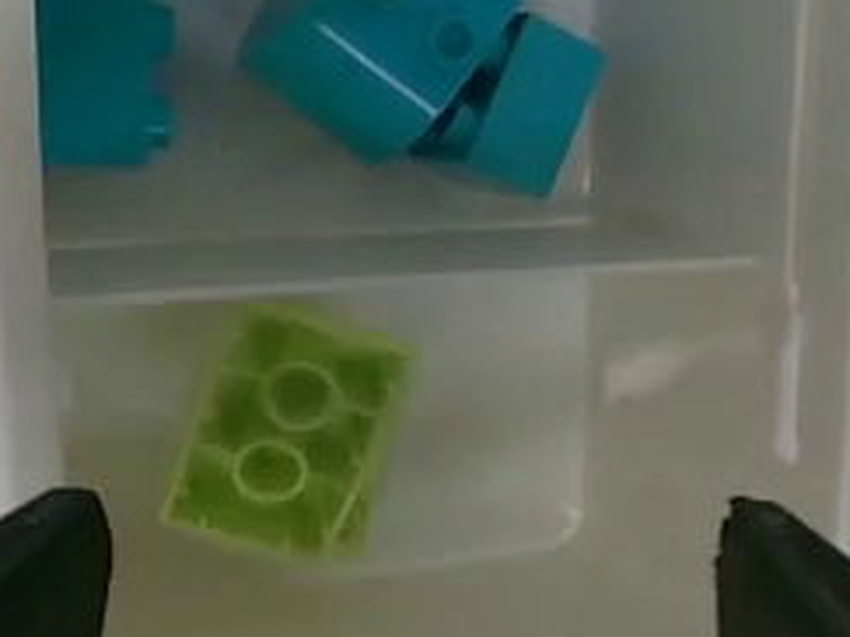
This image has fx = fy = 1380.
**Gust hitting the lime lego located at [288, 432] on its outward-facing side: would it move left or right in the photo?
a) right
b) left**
a

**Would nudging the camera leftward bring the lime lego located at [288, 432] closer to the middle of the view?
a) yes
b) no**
a

